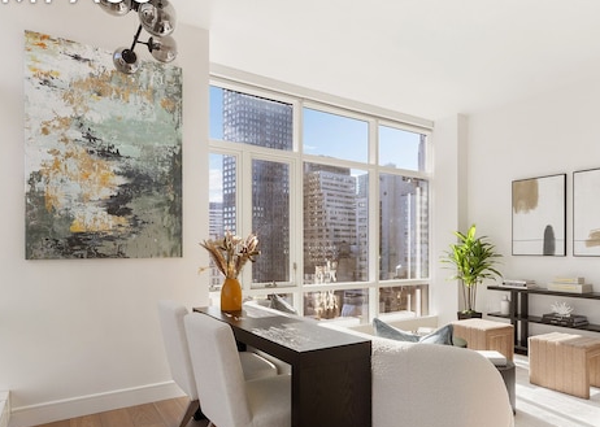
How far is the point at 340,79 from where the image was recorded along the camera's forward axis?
15.3 ft

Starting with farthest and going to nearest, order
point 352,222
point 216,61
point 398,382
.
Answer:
1. point 352,222
2. point 216,61
3. point 398,382

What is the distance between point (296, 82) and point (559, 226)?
10.9 ft

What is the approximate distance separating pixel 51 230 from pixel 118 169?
62 centimetres

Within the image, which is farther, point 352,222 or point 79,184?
point 352,222

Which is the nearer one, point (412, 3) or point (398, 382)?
point (398, 382)

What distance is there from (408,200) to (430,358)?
430cm

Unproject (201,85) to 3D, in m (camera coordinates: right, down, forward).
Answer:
(-0.81, -1.07, 3.71)

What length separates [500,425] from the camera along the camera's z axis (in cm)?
187

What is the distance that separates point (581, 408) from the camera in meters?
2.91

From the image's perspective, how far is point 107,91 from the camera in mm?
3260

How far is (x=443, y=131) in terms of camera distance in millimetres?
5881

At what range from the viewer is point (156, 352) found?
10.9 ft

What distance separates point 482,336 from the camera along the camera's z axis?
3734 mm

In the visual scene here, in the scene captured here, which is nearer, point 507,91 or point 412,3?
point 412,3

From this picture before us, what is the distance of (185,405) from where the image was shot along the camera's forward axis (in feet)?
10.5

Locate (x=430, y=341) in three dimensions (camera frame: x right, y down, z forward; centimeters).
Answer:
(67, 66, 213)

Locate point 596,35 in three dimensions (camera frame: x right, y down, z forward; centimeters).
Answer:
(252, -150, 361)

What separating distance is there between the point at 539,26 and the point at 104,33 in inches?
134

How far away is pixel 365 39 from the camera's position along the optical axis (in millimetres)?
3795

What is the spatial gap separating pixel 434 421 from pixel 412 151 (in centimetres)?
469

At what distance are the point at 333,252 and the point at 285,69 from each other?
2113mm

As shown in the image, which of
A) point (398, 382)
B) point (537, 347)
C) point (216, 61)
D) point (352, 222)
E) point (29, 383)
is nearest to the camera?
point (398, 382)
